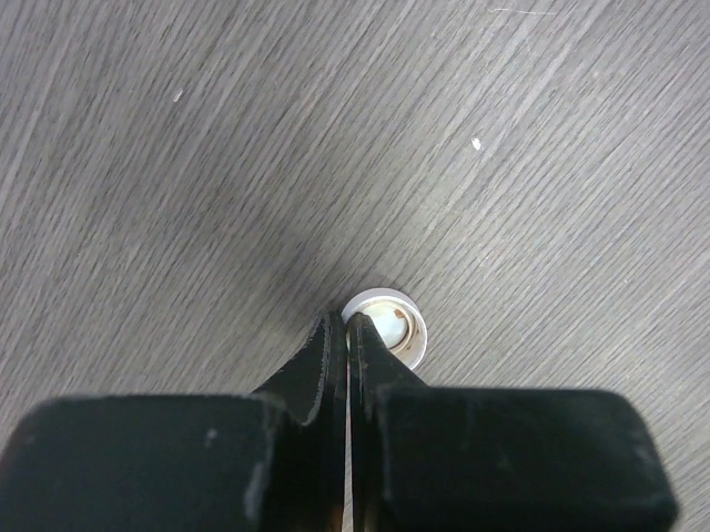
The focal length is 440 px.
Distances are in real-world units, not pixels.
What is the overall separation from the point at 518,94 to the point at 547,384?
0.344 feet

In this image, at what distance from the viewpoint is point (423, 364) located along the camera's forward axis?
0.160 metres

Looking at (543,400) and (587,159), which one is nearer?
(543,400)

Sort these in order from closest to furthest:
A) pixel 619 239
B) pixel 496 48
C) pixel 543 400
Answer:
pixel 543 400
pixel 496 48
pixel 619 239

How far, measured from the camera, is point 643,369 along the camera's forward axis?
0.533 feet

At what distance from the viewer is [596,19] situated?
0.399 ft

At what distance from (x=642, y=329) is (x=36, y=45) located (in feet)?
0.707

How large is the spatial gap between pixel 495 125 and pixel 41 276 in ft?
0.513

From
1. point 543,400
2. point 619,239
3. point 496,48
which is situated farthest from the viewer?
point 619,239

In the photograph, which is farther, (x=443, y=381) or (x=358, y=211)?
(x=443, y=381)

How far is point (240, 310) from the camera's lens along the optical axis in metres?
0.152

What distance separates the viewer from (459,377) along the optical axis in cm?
16.2

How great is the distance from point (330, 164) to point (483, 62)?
2.11 inches

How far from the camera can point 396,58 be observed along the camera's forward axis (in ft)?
0.409

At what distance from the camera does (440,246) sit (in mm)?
145

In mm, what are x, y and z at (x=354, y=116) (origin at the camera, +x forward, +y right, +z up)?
(130, 0, 45)

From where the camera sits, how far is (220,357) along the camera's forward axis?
0.518 ft

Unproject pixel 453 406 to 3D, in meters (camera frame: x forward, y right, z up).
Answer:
(0.042, 0.009, -0.013)

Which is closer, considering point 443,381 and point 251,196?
point 251,196

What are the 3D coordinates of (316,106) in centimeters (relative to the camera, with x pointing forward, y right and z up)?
(12.9, -1.2, 4.8)

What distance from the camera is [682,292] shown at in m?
0.152

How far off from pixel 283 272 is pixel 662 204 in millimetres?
127
